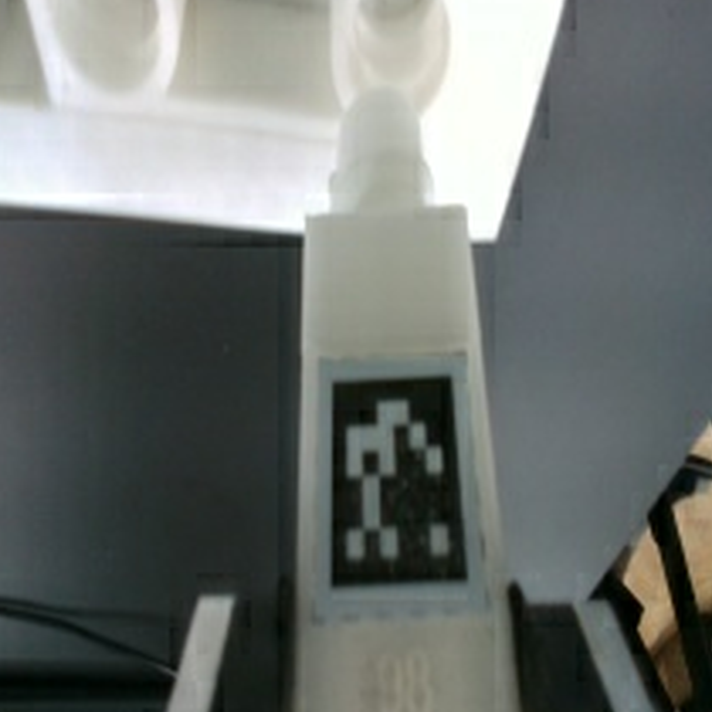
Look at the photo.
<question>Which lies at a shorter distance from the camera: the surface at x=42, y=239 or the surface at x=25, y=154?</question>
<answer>The surface at x=25, y=154</answer>
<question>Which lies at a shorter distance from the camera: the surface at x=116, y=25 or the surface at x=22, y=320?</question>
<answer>The surface at x=116, y=25</answer>
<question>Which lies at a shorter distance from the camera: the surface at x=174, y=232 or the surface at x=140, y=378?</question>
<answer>The surface at x=174, y=232</answer>
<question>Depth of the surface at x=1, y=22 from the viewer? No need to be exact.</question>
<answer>Approximately 14 cm</answer>
